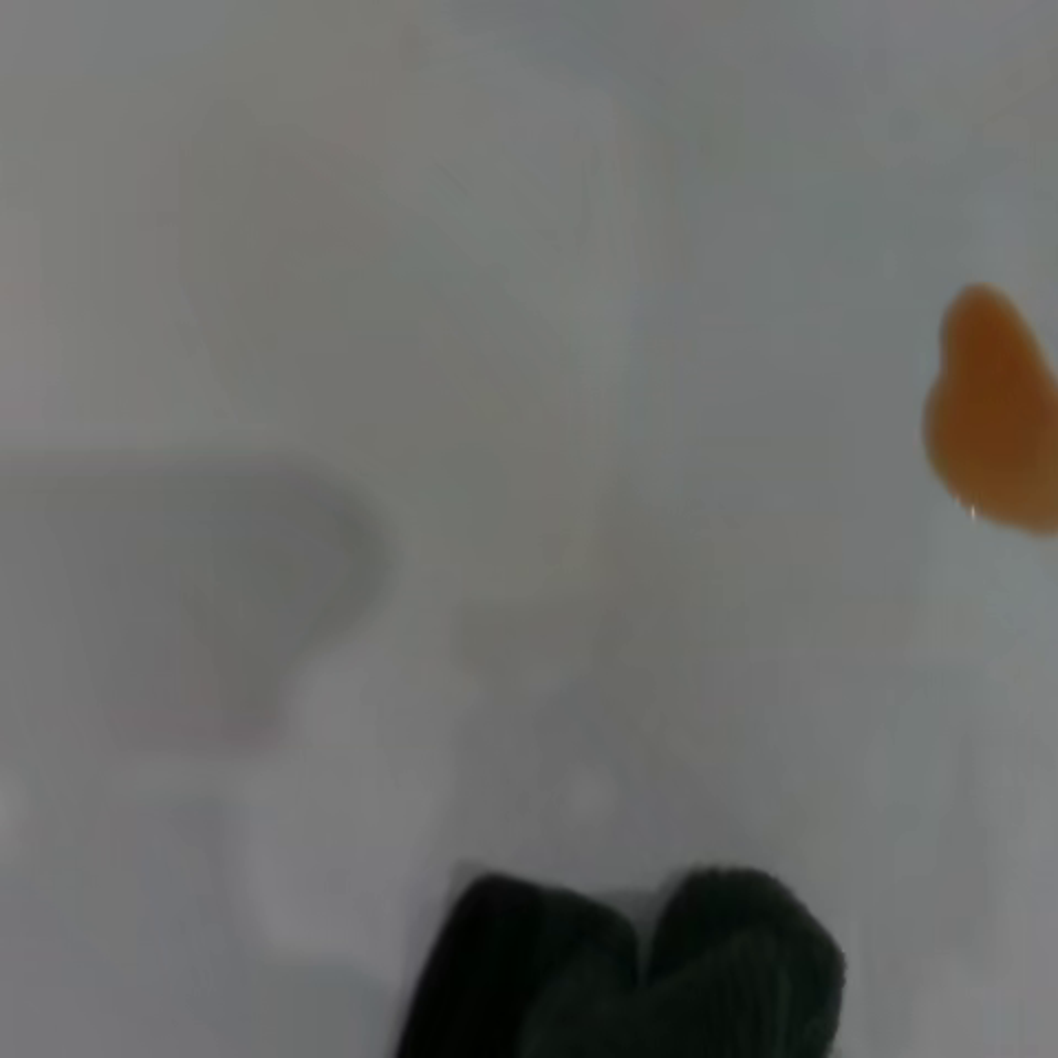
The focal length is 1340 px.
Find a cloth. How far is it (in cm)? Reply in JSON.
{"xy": [629, 970], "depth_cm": 22.2}
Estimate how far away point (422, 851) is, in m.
0.22
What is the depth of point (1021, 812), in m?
0.24
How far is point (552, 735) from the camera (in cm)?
23.0
